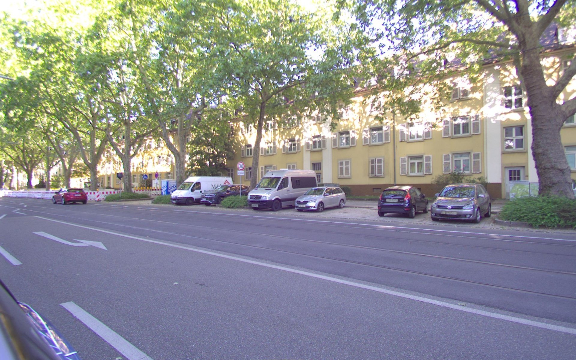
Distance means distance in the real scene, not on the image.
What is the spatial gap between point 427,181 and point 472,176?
3.30 meters

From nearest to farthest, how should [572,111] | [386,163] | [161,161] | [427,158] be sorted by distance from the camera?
[572,111] → [427,158] → [386,163] → [161,161]

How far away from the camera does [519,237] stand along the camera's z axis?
26.4 feet

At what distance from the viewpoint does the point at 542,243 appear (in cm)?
711

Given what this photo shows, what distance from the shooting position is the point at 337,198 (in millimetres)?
18895

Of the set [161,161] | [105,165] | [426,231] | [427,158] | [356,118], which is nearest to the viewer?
[426,231]

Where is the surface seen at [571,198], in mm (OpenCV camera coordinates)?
(10532, 700, 10962)

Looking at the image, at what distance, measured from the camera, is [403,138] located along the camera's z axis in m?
26.6

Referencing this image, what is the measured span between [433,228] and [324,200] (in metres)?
8.38

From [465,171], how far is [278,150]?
19371 millimetres

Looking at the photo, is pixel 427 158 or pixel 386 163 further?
pixel 386 163

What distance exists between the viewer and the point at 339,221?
41.4ft

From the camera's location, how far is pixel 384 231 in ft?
30.1

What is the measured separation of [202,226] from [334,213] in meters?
8.97

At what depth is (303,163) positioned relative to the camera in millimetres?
33282

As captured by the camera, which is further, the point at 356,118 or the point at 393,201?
the point at 356,118

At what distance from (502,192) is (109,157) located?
224 ft

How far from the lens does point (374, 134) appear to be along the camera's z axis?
2858 centimetres

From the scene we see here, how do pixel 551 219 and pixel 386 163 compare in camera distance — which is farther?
pixel 386 163

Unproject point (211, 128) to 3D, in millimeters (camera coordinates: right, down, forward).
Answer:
(-9088, -6161, 37880)

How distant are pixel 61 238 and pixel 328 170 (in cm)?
2522

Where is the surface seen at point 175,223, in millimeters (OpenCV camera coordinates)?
(-4312, 1709, 11889)

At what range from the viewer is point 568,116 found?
11.7 metres
